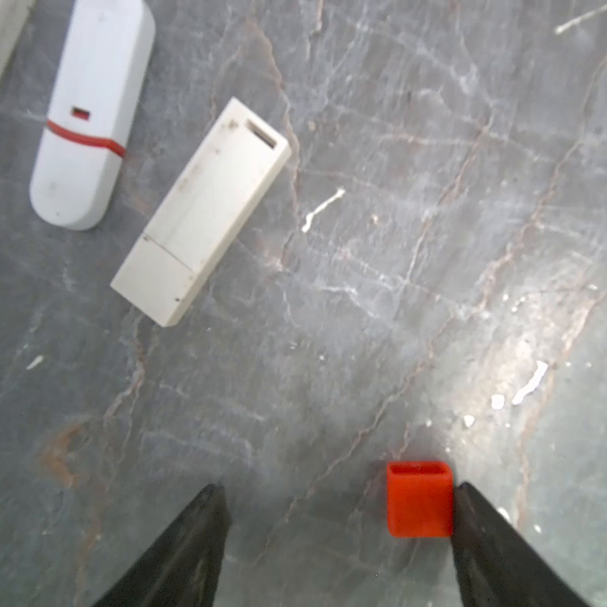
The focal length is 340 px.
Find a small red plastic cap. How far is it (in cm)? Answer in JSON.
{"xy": [417, 481], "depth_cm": 9.0}
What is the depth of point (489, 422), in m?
0.096
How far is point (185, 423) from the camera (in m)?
0.097
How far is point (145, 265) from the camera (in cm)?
8.8
